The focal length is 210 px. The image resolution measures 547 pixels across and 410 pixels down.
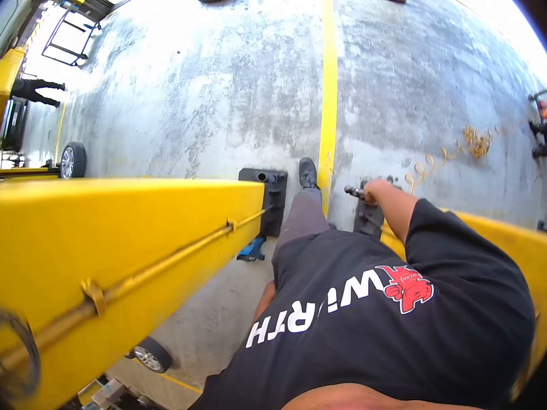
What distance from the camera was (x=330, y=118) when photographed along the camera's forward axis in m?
1.291

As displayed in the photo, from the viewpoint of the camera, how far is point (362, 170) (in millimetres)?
1309

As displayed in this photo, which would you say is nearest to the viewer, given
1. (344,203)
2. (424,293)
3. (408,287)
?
(424,293)

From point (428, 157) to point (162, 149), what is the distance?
1997mm

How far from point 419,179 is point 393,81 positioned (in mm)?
729

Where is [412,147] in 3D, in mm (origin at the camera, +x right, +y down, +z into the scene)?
(990, -399, 1202)

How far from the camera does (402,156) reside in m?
1.217

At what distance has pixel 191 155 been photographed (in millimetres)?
1451

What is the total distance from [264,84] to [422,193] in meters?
1.347

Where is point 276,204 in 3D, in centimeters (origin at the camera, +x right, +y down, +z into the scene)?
(2.1, -0.5, 137.6)

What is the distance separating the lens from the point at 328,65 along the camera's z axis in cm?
122.9

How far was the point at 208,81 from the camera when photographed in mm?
1373

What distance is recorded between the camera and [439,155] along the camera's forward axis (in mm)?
1147

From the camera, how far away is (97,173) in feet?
5.417

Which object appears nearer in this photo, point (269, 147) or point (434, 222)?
point (434, 222)

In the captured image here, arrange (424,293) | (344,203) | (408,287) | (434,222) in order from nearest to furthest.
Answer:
(424,293)
(408,287)
(434,222)
(344,203)

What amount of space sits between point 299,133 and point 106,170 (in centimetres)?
187.4

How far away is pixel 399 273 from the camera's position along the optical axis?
222 mm

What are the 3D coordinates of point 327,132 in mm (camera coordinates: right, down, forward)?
(362, -478, 1303)

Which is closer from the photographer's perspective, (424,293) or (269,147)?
(424,293)

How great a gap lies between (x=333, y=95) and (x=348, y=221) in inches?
33.99

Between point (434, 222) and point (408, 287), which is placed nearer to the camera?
point (408, 287)

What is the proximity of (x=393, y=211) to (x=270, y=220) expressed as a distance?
108.1cm
